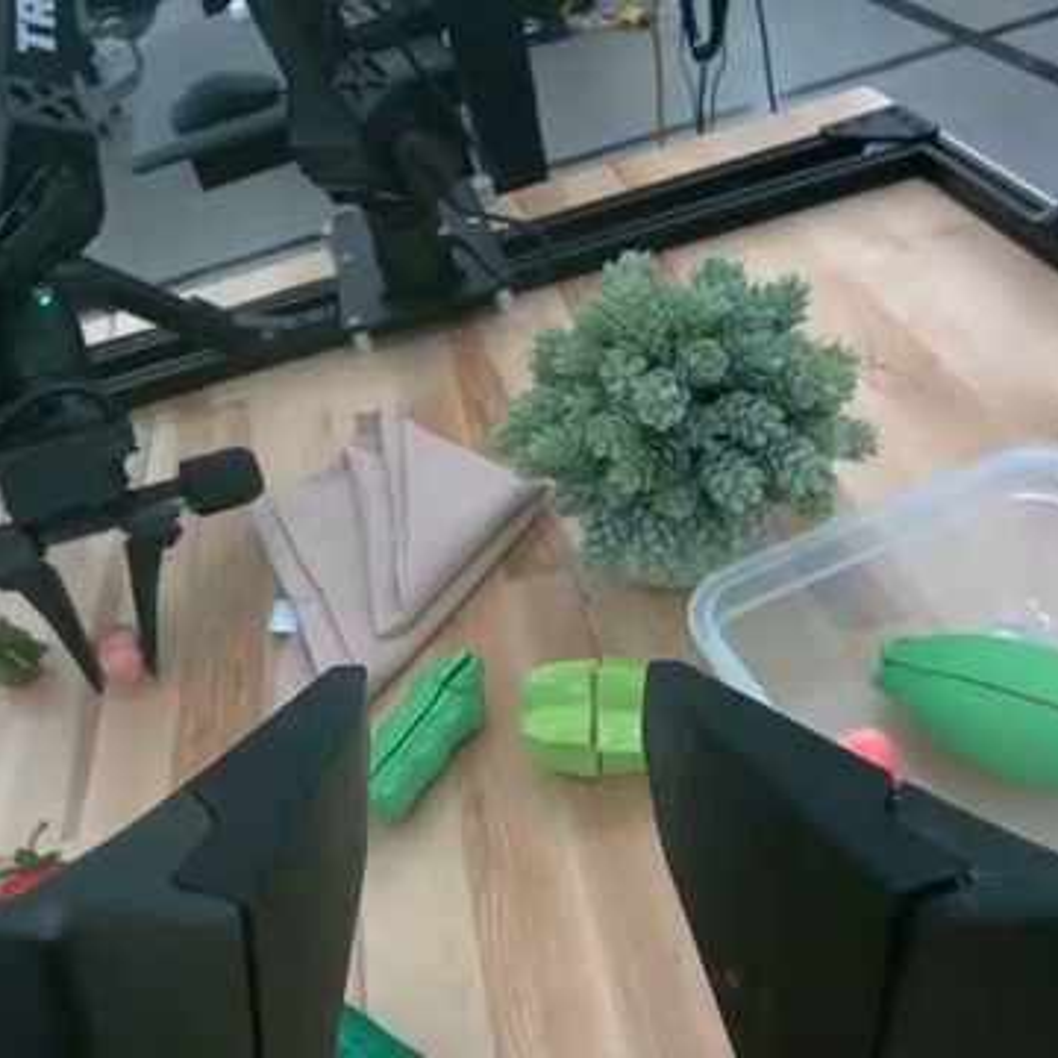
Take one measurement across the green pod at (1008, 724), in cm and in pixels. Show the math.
Physical size ≈ 4.8 cm
Edge pixels: (991, 771), (1039, 642)
Size in pixels = √((1039 - 991)² + (771 - 642)²) = 138 px
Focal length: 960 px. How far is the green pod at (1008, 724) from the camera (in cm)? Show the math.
Depth = focal length · physical size / size in pixels = 960 · 4.8 / 138 = 33.4 cm
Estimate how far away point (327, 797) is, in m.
0.08
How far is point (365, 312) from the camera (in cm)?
69.4
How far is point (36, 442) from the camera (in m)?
0.42
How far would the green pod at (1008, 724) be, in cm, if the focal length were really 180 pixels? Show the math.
Depth = focal length · physical size / size in pixels = 180 · 4.8 / 138 = 6.3 cm
